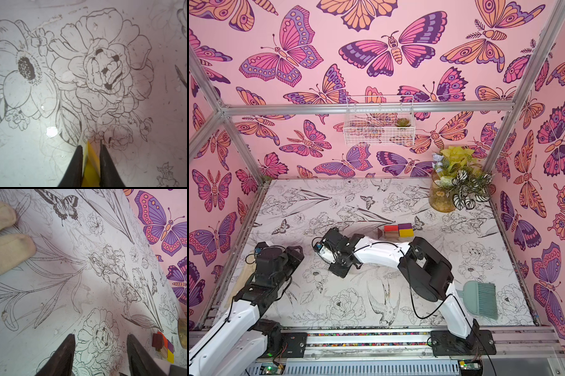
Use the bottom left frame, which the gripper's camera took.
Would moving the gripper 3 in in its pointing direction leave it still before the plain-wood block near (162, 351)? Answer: Yes.
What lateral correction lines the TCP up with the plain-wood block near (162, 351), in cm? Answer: 20.6 right
